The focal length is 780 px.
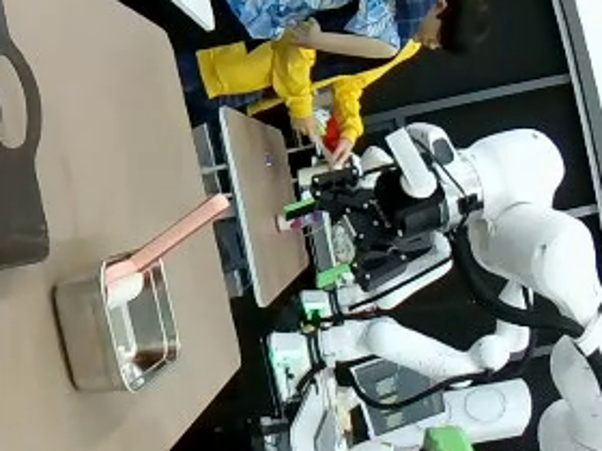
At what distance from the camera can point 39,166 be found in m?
0.702

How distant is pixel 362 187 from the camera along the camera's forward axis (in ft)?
2.973

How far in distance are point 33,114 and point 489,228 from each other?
1.797 feet

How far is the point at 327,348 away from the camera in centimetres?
225.4

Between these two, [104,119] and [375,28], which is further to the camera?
[375,28]

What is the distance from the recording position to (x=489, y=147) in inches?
36.27

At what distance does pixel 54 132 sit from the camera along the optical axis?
748mm

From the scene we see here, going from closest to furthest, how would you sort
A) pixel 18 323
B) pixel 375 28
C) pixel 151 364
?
pixel 18 323 < pixel 151 364 < pixel 375 28

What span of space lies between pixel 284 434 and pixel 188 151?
1284mm

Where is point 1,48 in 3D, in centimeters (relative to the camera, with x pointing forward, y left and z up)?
(61.9, 25.2, 15.3)

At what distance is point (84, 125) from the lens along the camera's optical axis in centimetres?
83.6

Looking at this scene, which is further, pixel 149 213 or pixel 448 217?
pixel 149 213

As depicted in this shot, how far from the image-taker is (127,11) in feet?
3.536

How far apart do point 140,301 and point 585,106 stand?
427.7 cm

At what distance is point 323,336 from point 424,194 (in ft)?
4.867

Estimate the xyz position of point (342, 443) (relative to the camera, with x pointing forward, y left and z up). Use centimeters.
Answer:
(282.2, -16.7, -80.4)

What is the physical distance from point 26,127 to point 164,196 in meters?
0.402

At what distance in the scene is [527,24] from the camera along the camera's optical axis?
4635 mm

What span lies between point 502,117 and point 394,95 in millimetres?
684

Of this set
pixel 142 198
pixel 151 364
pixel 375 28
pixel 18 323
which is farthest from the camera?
pixel 375 28

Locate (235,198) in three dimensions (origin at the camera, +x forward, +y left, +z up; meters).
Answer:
(2.219, 0.185, 0.077)

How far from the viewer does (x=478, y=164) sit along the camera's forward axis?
898 mm

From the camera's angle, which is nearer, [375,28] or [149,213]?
[149,213]
